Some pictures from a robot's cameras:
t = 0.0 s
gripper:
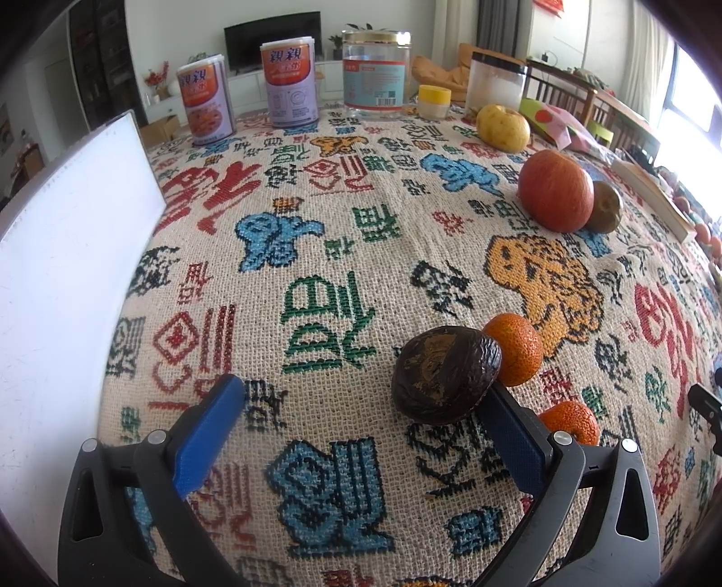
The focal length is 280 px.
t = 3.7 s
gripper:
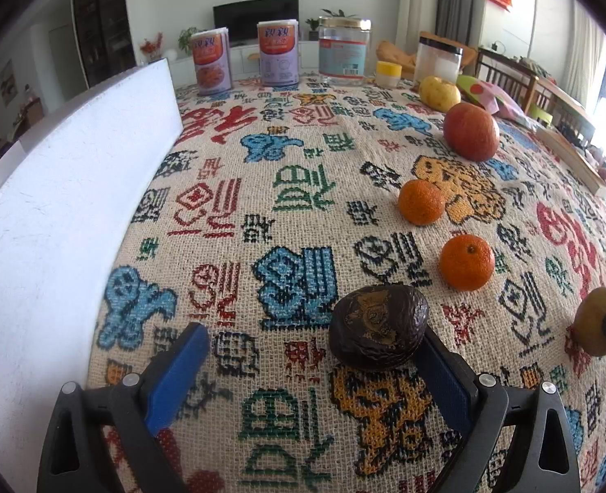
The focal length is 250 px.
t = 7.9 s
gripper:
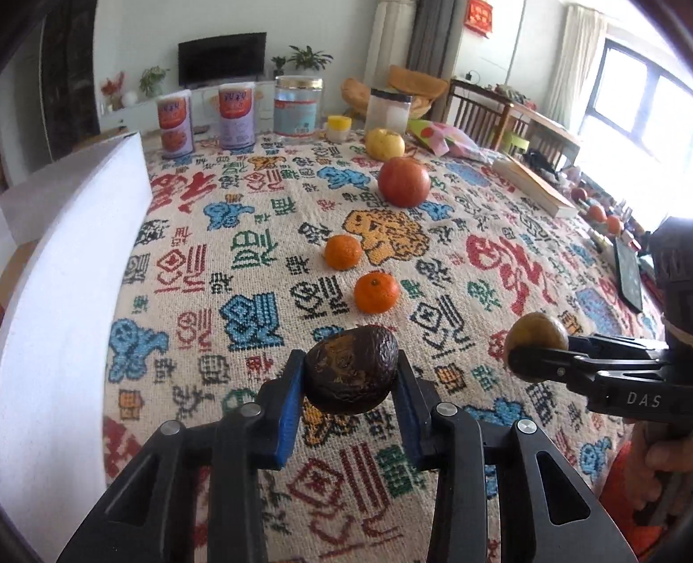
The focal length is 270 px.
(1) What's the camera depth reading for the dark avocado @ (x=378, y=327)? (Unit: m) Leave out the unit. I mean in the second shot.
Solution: 0.087
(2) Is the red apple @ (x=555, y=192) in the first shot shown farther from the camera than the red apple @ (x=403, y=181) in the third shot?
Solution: nope
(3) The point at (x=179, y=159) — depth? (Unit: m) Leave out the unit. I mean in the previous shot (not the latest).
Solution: 0.217
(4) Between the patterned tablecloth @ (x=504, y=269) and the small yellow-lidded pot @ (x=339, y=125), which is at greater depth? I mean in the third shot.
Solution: small yellow-lidded pot
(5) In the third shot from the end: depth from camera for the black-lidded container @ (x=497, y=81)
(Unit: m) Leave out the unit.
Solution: 0.262
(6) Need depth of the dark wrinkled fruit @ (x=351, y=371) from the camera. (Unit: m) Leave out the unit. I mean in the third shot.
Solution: 0.102
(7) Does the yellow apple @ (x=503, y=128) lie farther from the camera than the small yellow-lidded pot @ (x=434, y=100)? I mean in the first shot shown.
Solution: nope
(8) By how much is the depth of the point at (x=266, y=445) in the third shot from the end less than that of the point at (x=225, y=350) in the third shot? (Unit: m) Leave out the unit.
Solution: 0.076
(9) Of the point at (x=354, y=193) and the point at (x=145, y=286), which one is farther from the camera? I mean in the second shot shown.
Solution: point at (x=354, y=193)
